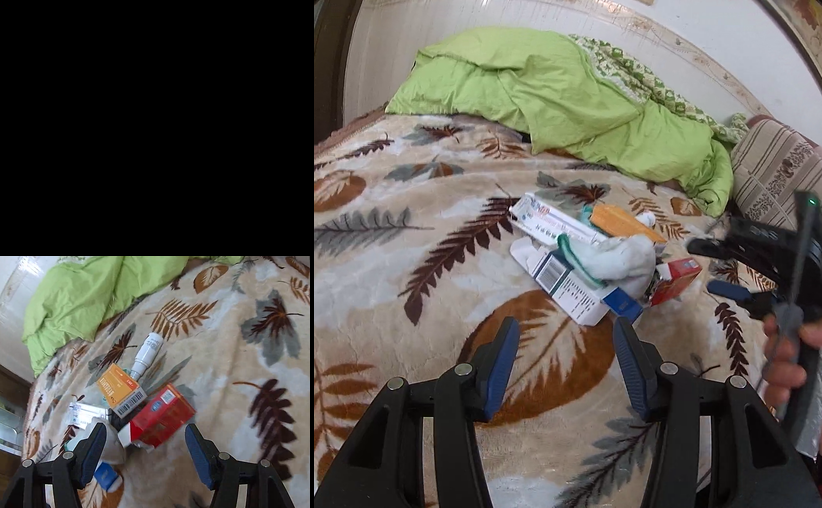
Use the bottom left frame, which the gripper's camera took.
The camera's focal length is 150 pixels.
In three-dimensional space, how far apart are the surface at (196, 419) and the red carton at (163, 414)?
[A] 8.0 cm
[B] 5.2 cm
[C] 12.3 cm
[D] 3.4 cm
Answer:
B
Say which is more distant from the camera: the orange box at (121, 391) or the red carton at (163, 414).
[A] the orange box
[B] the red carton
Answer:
A
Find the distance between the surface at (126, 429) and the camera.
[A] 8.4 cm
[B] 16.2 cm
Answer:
B
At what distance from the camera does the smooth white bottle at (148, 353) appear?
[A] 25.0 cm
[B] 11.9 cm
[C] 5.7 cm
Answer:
A
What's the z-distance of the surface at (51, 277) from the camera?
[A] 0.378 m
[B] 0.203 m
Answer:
A
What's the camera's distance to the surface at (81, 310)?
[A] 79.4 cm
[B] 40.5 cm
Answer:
B
